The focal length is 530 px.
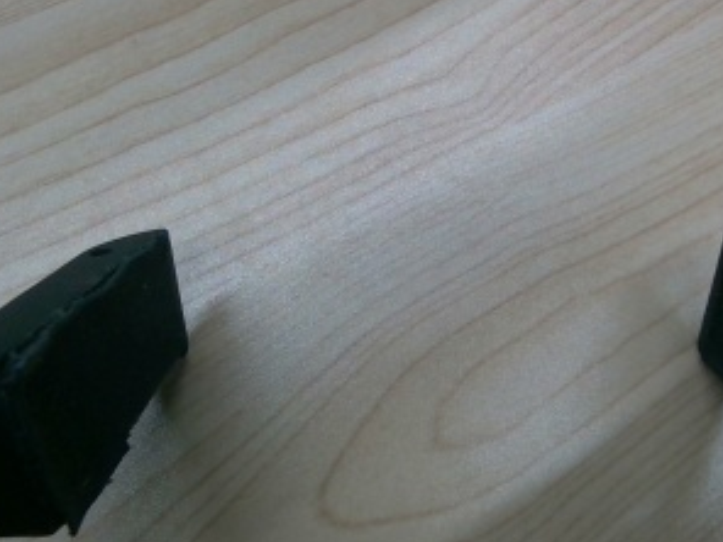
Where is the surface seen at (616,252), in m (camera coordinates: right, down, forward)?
(0.053, -0.004, 0.105)

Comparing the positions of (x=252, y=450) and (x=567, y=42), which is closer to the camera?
(x=252, y=450)

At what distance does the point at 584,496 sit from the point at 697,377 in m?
0.032

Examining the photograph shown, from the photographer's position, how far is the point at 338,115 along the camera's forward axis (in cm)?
12.1

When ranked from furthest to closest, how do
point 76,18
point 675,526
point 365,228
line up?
point 76,18
point 365,228
point 675,526

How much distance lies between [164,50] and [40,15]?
3.4cm

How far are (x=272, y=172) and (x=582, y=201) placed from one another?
67 mm

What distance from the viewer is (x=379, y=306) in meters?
0.104

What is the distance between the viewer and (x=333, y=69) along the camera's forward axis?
12.6 centimetres

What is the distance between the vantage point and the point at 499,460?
92 millimetres

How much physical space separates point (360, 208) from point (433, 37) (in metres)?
0.050

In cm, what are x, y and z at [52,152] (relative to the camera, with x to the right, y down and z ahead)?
(-6.8, -2.6, 12.1)

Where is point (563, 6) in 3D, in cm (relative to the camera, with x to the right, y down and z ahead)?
(5.1, -6.7, 12.9)

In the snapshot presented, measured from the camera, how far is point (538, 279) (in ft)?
0.341

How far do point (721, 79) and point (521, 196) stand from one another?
0.199ft

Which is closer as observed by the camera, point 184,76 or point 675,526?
point 675,526

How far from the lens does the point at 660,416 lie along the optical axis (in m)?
0.093

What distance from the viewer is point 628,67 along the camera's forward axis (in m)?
0.121

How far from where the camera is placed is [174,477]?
0.095 m

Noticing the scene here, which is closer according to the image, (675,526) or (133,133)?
(675,526)

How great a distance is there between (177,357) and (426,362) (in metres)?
0.045

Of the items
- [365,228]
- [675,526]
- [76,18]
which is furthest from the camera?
[76,18]

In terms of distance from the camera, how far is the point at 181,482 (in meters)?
0.095
